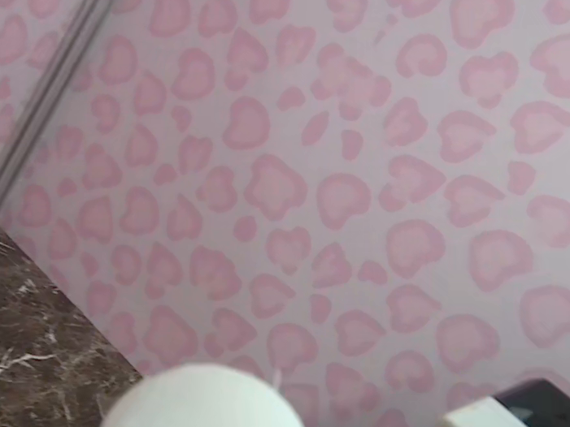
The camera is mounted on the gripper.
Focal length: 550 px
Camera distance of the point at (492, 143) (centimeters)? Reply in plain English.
The point at (492, 143) appears at a camera distance of 73.6 centimeters.
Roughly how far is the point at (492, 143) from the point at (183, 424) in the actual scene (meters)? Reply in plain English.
A string stretched from the point at (492, 143) to the point at (183, 424) would measure 0.732 meters.
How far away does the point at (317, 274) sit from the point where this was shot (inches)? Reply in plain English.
The point at (317, 274) is at a depth of 30.3 inches.
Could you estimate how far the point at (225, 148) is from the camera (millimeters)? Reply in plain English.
The camera is separated from the point at (225, 148) by 803 millimeters.
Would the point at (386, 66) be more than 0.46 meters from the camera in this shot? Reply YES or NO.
YES
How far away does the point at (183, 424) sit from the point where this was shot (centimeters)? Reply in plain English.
The z-distance from the camera to the point at (183, 424) is 5.8 centimeters.
